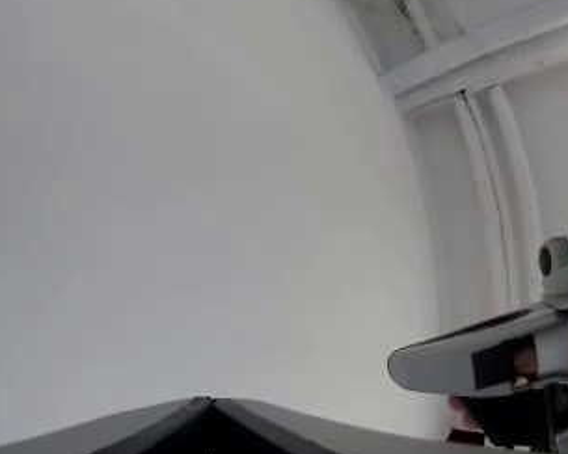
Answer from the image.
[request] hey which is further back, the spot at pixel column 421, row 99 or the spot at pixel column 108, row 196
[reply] spot at pixel column 421, row 99
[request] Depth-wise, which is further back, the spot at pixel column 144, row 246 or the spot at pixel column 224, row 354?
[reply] spot at pixel column 224, row 354
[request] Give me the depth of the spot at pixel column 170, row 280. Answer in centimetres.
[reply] 33.9
